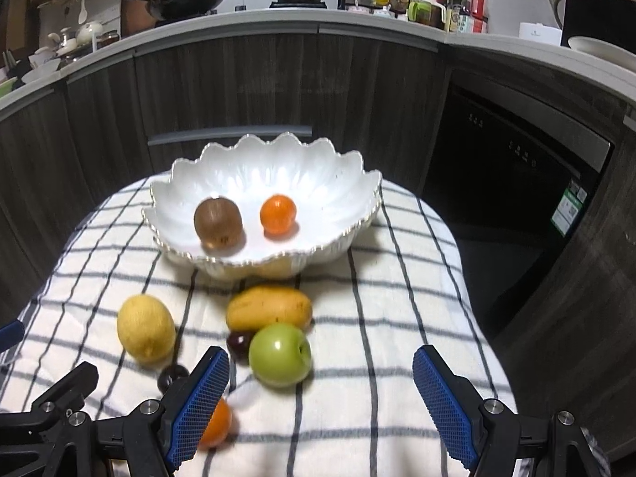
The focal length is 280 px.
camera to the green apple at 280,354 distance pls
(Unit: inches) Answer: It's 7.6 inches away.
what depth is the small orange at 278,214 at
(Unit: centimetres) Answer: Approximately 30.7 centimetres.
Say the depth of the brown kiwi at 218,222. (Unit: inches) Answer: Roughly 11.1 inches from the viewpoint.
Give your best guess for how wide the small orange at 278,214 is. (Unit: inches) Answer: I'd estimate 1.6 inches.
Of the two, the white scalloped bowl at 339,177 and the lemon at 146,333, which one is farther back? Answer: I think the white scalloped bowl.
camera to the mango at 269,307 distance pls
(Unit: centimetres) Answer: It's about 23.0 centimetres away.
